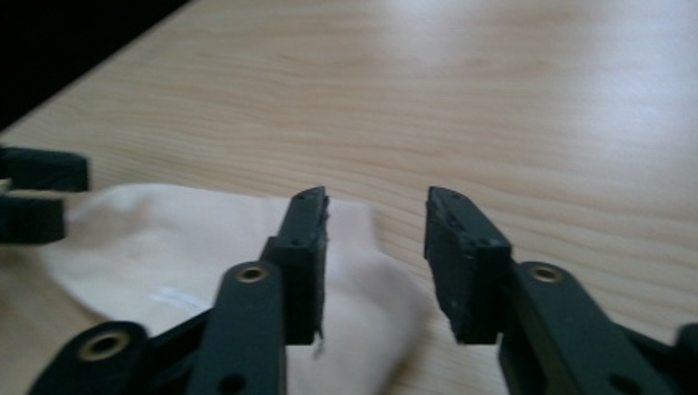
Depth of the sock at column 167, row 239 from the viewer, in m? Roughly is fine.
Approx. 0.21 meters.
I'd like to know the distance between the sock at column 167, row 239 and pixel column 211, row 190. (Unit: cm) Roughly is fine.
Approx. 4 centimeters.
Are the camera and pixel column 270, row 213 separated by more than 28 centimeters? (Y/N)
N.
